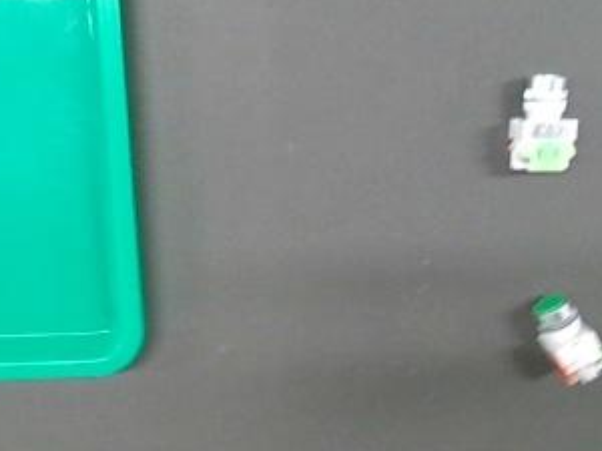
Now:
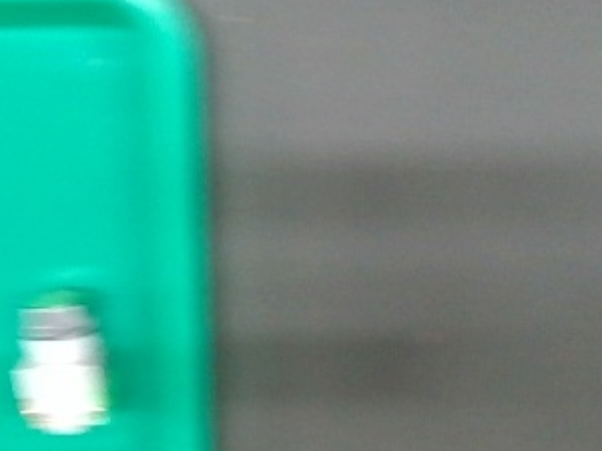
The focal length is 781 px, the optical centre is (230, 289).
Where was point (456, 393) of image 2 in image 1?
[315, 190]
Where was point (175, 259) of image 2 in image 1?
[110, 83]
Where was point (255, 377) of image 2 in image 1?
[173, 181]
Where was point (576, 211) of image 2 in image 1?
[386, 52]
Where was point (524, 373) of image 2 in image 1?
[362, 173]
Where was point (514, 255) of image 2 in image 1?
[346, 85]
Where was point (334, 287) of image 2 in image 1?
[223, 112]
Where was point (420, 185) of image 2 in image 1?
[277, 36]
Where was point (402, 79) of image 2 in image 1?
out of view
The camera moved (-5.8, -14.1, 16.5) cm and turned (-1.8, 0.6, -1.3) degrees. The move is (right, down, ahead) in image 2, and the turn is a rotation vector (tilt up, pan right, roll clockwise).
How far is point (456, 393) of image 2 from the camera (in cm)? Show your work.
Match in image 1: (315, 190)
Lens distortion: small
Without the rotation = (315, 190) rotated by (1.8, -0.6, 1.3) degrees = (310, 167)
Shift in y = 167 - 393 = -226 px
Pixels from centre = 167 - 289 = -122 px
Depth = (focal length · move down - pixels from centre · move ahead) / shift = (781 · (-14.1) - (-122) · 16.5) / (-226) = (-11012.1 - (-2013)) / (-226) = -8999.1 / (-226) = 39.8 cm
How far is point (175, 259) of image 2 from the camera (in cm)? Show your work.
Match in image 1: (110, 83)
Lens distortion: small
Without the rotation = (110, 83) rotated by (1.8, -0.6, 1.3) degrees = (106, 53)
Shift in y = 53 - 259 = -206 px
Pixels from centre = 53 - 289 = -236 px
Depth = (focal length · move down - pixels from centre · move ahead) / shift = (781 · (-14.1) - (-236) · 16.5) / (-206) = (-11012.1 - (-3894)) / (-206) = -7118.1 / (-206) = 34.6 cm
